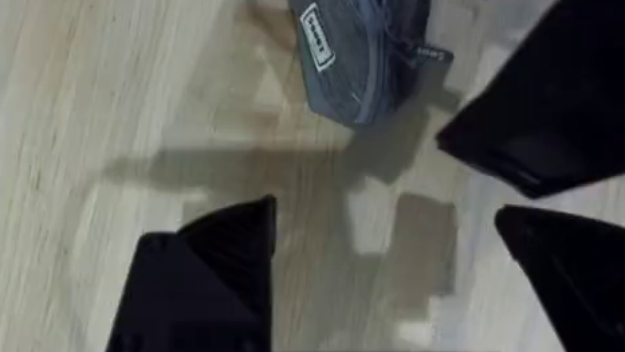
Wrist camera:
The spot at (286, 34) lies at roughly 35 centimeters from the camera.
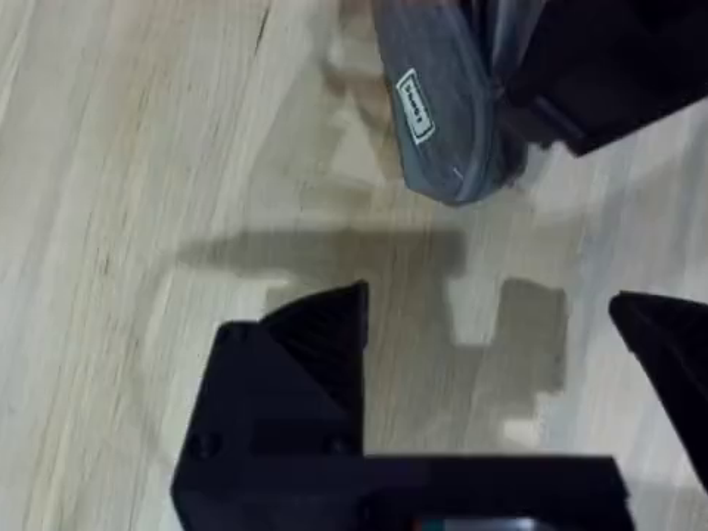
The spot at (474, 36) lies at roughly 26 centimeters from the camera.
